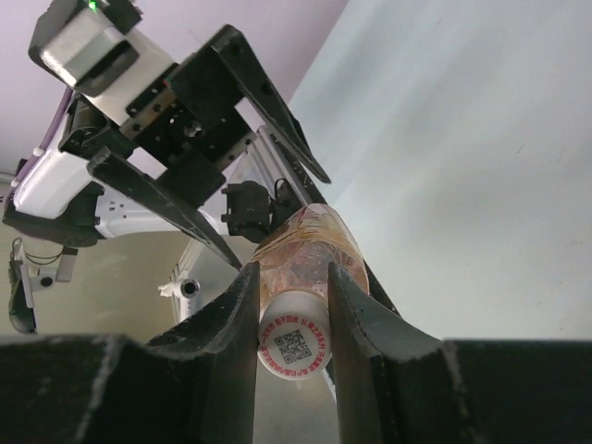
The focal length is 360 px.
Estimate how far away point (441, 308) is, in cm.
42.6
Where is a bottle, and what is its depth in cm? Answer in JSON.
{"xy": [294, 258], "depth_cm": 17.7}
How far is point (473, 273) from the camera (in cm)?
40.5
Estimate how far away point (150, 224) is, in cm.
55.2
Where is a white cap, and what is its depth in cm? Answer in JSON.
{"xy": [294, 327], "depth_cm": 13.1}
